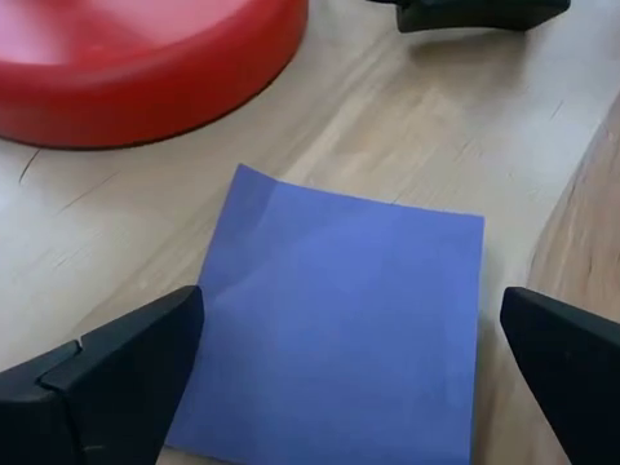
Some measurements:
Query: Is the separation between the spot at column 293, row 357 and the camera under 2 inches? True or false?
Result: false
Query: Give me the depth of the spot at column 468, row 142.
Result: about 5.6 inches
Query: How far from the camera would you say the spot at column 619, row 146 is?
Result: about 5.7 inches
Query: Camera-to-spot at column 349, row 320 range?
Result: about 4.4 inches
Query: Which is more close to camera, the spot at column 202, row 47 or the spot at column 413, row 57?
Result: the spot at column 202, row 47
